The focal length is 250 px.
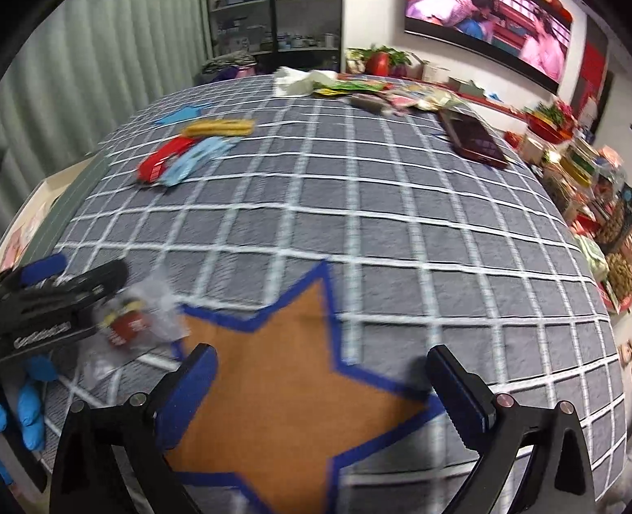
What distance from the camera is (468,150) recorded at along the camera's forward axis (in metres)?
0.23

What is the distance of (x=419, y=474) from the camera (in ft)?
0.23

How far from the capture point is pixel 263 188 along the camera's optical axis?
0.606ft

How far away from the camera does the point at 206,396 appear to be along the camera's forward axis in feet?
0.31

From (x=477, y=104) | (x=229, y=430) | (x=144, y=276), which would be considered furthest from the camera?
(x=477, y=104)

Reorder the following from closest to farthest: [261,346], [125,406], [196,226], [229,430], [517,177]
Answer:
[125,406]
[229,430]
[261,346]
[196,226]
[517,177]

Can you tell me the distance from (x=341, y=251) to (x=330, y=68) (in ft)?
6.25

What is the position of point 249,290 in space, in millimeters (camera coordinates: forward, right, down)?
(130, -36, 18)

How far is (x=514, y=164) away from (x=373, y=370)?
323mm

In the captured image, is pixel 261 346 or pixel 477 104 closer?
pixel 261 346

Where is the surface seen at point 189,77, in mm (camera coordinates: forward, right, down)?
(1095, -764, -1098)

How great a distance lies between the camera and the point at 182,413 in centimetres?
6.7

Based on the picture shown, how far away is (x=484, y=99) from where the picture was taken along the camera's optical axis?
1.49 meters

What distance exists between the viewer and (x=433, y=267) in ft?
0.46

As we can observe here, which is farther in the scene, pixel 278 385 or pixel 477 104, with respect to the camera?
pixel 477 104

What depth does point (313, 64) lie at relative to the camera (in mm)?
1444

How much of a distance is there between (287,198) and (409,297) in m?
0.11

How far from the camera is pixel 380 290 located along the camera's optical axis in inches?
5.11

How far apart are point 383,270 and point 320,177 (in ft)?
0.31

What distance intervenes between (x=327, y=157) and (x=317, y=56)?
180.1 cm

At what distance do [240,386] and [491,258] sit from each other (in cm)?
17.2

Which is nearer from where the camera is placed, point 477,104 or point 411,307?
point 411,307

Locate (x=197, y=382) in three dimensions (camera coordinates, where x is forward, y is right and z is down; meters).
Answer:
(0.083, -0.047, 0.049)
